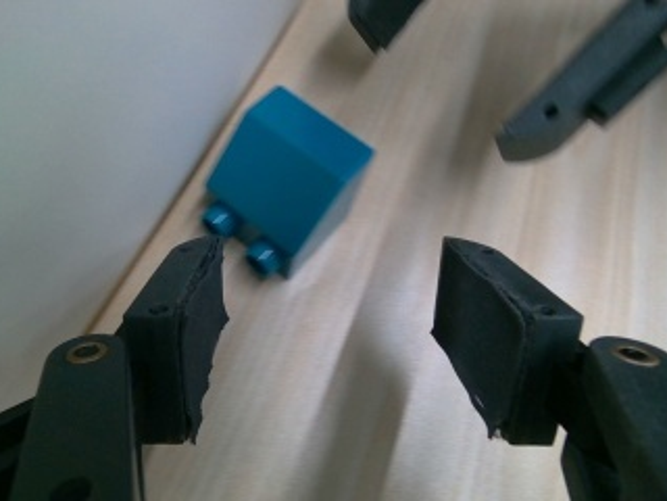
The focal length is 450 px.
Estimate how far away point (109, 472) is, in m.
0.05
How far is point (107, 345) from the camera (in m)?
0.07
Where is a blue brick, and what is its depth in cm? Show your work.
Pixel: (290, 180)
Edges: (244, 239), (328, 117)
Apparent size = √((328 − 244)² + (239 − 117)²) = 148 px
Actual size ≈ 3.7 cm
Depth = focal length × actual size / apparent size = 450 × 3.7 / 148 = 11.2 cm
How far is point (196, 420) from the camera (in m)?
0.08
